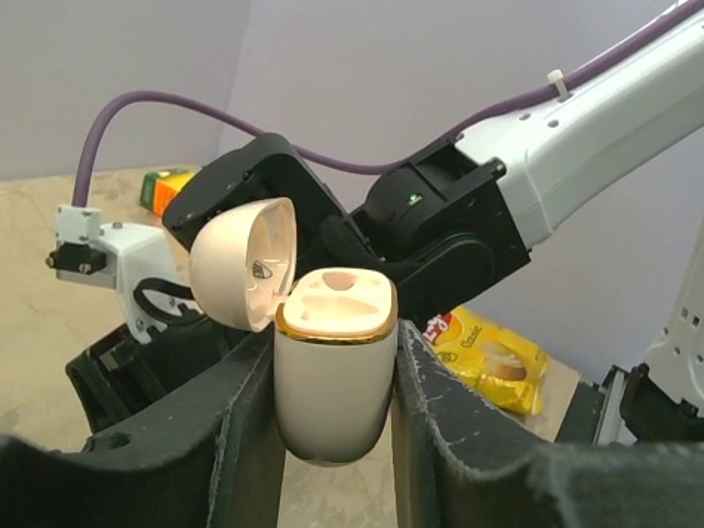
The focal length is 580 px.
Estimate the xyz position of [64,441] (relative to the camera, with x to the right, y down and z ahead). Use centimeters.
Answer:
(-20.0, 12.3, 41.1)

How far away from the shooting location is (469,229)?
27.8 centimetres

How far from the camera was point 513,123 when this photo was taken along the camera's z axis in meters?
0.30

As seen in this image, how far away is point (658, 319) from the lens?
0.72 meters

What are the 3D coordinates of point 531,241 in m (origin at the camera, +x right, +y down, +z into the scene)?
(0.091, -0.012, 0.291)

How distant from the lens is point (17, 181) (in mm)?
735

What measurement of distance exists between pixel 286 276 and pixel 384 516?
36.5cm

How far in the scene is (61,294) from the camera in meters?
0.56

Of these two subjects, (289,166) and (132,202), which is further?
(132,202)

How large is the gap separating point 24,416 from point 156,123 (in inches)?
22.55

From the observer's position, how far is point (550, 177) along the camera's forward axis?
28.2 cm

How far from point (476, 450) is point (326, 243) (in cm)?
20.8

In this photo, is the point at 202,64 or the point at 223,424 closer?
the point at 223,424

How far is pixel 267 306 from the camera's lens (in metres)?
0.11

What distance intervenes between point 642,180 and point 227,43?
66.1 centimetres

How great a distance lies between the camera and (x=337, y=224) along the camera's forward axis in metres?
0.27

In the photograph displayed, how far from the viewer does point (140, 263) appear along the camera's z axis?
1.034ft

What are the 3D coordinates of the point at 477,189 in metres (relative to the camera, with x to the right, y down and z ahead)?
(0.060, -0.035, 0.270)

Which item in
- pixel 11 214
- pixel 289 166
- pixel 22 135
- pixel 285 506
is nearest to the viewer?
pixel 289 166

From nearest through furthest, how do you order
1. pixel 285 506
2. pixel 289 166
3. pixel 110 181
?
pixel 289 166 < pixel 285 506 < pixel 110 181

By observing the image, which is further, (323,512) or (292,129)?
(292,129)

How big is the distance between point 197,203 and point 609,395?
2.064 feet

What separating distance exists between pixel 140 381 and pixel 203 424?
238 millimetres
